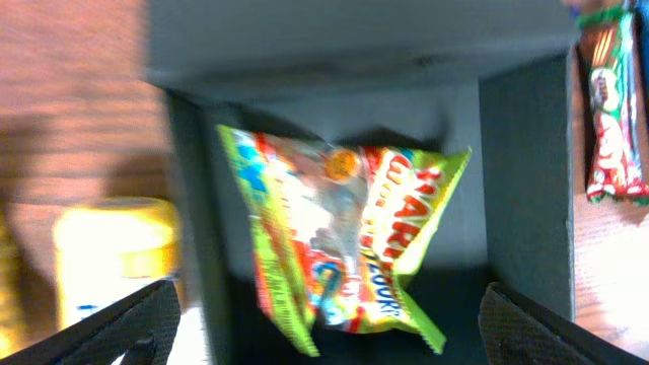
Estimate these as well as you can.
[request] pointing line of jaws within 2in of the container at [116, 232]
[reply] no
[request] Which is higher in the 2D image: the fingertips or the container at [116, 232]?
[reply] the container at [116, 232]
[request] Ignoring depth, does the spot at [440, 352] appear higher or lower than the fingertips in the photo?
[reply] lower
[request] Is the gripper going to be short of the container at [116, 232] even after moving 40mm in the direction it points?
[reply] yes
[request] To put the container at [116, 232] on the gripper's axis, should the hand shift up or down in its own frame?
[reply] down
